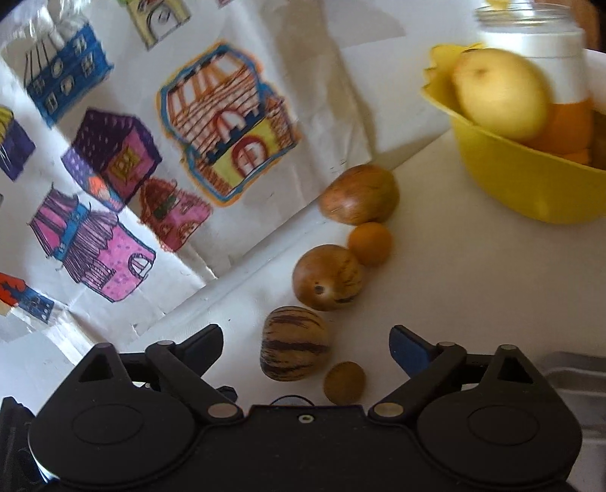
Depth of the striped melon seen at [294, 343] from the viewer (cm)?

Its depth is about 16.8 centimeters.

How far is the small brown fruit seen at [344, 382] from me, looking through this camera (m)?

About 0.163 meters from the camera.

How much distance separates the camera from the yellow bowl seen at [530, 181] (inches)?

Approximately 5.1 inches.

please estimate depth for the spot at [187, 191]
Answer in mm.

183 millimeters or so.

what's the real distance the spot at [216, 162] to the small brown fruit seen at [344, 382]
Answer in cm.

Just about 16.7 centimeters.

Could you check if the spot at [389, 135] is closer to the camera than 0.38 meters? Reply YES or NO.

YES

